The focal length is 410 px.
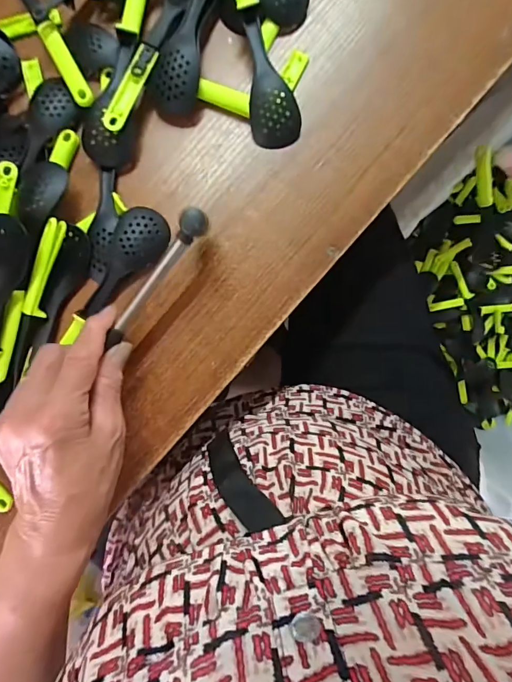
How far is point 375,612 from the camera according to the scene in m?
0.20

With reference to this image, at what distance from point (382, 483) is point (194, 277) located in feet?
0.71

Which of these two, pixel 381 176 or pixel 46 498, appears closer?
pixel 46 498

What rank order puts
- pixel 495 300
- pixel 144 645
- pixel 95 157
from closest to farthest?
pixel 144 645, pixel 95 157, pixel 495 300

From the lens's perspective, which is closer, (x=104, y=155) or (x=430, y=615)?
(x=430, y=615)

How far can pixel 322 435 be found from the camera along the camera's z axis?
359mm

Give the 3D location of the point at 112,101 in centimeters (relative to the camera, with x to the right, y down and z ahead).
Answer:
(-10.9, -18.3, 30.2)

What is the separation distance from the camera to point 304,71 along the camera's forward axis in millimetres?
333

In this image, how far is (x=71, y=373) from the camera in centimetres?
26.4

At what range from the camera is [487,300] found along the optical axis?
840 mm

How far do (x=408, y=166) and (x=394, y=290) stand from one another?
0.599ft

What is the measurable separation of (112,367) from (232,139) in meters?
0.21

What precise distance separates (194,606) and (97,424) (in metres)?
0.12

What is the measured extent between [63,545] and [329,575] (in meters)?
0.17

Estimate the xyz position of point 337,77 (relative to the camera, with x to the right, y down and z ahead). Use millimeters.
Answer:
(68, -221, 332)

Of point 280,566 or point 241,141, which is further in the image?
point 241,141

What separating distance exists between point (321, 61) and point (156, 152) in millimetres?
159

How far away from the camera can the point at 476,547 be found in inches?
8.92

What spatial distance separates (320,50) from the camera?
13.09 inches

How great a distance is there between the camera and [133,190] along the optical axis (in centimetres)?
33.8

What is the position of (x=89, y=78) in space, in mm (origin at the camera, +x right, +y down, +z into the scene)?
(-137, -217, 325)

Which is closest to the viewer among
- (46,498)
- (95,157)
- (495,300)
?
(46,498)

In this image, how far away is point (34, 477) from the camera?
25.8 centimetres
